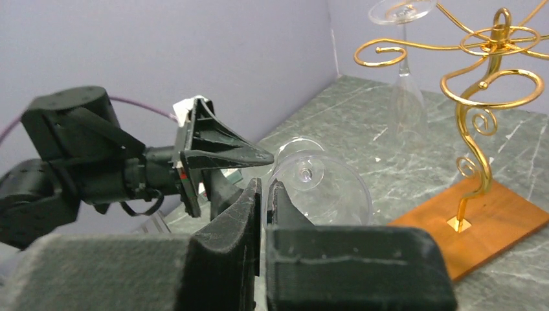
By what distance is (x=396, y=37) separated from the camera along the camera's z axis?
0.717m

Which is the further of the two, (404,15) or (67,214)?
(404,15)

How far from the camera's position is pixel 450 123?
62.4 centimetres

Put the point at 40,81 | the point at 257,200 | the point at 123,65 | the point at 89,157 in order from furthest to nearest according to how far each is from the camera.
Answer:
the point at 123,65, the point at 40,81, the point at 89,157, the point at 257,200

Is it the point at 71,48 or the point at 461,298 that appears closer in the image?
the point at 461,298

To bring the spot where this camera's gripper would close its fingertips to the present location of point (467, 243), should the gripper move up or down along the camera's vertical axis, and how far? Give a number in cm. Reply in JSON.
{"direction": "down", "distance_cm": 11.5}

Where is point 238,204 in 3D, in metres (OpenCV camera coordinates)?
(-0.016, 0.019, 0.109)

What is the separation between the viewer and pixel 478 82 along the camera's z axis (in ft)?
0.626

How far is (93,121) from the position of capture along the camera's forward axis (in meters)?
0.249

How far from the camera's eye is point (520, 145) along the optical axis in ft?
1.732

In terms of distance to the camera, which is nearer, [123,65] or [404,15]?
[404,15]

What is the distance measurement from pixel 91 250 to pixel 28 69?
2.027 ft

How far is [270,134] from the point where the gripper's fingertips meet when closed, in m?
0.674

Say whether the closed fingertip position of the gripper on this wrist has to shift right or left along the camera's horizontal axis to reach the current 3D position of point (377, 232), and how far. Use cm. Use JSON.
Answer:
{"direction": "right", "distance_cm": 1.8}

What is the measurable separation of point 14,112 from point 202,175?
16.42 inches

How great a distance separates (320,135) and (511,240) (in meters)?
0.445

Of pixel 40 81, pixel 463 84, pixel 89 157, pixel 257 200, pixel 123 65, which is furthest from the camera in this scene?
pixel 463 84

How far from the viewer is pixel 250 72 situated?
0.742 meters

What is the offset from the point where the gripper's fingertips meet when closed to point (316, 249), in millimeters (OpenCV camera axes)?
(10, -8, -116)

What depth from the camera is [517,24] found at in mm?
516

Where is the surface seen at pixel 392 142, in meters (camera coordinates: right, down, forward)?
(0.259, -0.027, 0.642)

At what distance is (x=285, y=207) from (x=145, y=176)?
23.7cm

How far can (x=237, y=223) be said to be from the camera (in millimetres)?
88

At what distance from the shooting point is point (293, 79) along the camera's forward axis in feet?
2.762

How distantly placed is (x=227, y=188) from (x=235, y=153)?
8.9 cm

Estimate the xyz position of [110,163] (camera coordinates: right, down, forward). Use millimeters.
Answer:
(-175, 10, 288)

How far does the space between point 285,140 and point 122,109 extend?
1.303 ft
